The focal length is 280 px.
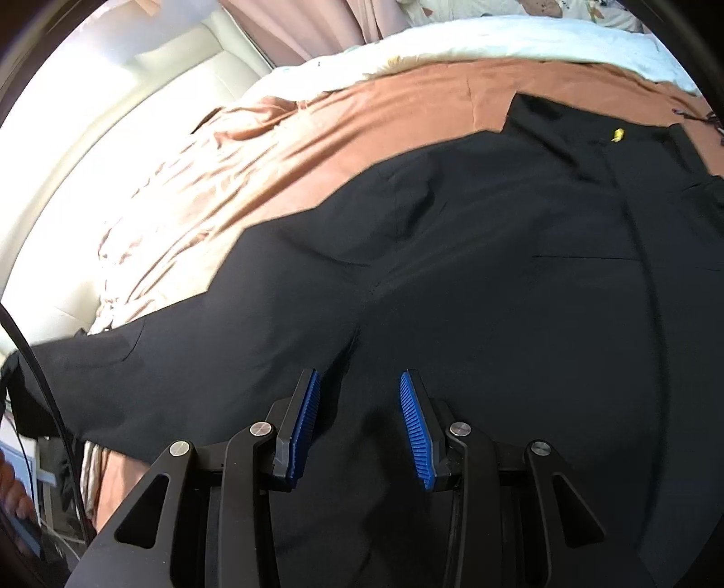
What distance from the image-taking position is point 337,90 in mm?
699

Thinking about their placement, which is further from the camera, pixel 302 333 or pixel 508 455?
pixel 302 333

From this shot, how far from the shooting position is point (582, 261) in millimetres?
187

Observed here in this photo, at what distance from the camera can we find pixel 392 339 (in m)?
0.21

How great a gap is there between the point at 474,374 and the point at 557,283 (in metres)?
0.10

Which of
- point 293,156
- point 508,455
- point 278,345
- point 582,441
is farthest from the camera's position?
point 293,156

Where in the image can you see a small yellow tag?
(618, 135)

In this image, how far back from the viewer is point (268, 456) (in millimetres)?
79

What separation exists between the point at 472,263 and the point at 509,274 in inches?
1.28

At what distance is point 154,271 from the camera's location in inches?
21.06

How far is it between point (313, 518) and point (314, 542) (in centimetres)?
1.9

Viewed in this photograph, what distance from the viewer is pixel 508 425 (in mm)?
149

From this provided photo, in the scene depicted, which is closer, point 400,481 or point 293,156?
point 400,481

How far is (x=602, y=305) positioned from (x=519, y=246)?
9.0 centimetres

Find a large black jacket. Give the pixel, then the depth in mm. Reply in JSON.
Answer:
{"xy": [521, 281], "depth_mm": 202}

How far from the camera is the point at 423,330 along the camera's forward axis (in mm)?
211

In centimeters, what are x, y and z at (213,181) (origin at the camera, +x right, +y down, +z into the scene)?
(-37.5, -30.2, 61.5)

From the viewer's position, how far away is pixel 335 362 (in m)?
0.22

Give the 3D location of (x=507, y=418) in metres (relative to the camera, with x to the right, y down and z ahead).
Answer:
(0.094, 0.076, 0.153)
